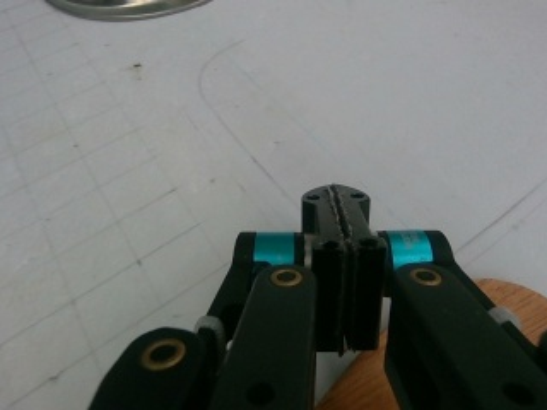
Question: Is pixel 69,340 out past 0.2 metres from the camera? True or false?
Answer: False

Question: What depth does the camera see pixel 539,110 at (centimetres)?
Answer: 15 centimetres

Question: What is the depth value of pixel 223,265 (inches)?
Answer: 5 inches

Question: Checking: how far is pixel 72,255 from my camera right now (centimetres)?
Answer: 13 centimetres

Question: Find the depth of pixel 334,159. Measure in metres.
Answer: 0.15 metres

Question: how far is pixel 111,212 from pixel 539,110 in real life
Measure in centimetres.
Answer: 18 centimetres

